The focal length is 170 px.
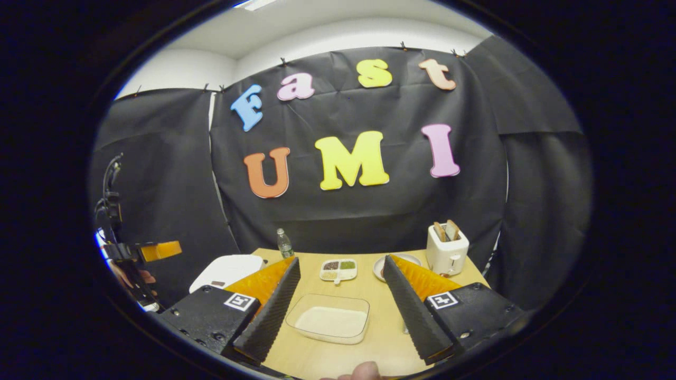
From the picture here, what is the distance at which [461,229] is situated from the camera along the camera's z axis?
0.790 m

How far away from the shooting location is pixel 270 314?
62 mm

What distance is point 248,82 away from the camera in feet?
2.703

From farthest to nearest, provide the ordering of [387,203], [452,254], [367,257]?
[387,203] > [367,257] > [452,254]

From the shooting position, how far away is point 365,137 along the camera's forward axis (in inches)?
33.75

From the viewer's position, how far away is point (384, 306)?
0.427 metres

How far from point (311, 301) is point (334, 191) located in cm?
61.8

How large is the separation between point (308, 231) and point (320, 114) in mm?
770

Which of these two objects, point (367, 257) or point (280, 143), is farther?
point (280, 143)

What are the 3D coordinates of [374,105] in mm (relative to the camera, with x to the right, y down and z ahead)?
(195, -551, 821)

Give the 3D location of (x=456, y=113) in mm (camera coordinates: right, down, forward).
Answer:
(683, -527, 709)

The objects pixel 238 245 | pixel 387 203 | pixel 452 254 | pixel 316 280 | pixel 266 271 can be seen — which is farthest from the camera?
pixel 238 245

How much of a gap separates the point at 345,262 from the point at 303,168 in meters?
0.600

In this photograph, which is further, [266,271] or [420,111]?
[420,111]

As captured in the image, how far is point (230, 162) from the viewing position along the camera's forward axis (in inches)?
37.18

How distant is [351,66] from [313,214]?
1.075 meters

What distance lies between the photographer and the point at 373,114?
2.729 ft

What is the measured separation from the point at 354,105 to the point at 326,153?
0.356m

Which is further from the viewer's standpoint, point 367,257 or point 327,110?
point 327,110

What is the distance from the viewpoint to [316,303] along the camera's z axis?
45.5 centimetres

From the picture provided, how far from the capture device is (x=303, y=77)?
32.75 inches

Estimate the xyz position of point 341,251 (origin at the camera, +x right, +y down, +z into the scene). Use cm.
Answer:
(1.7, 38.1, 93.1)

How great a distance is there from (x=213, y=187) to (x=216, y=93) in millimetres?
849
